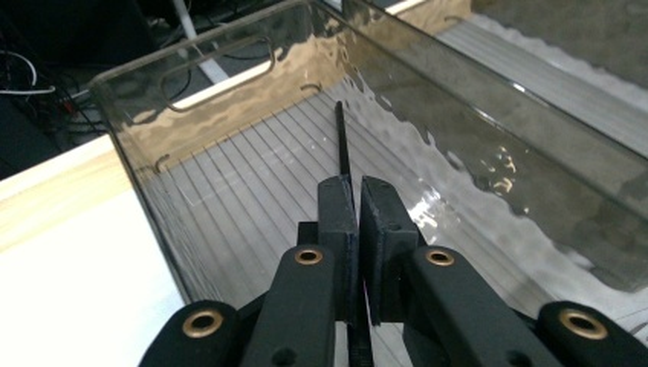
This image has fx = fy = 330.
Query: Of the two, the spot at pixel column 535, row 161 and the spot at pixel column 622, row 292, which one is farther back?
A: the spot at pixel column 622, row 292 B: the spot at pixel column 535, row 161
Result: A: the spot at pixel column 622, row 292
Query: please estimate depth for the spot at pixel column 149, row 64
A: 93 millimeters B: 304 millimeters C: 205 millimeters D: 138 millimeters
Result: C: 205 millimeters
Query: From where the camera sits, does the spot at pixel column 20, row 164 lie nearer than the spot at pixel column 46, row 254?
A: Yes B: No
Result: B: No
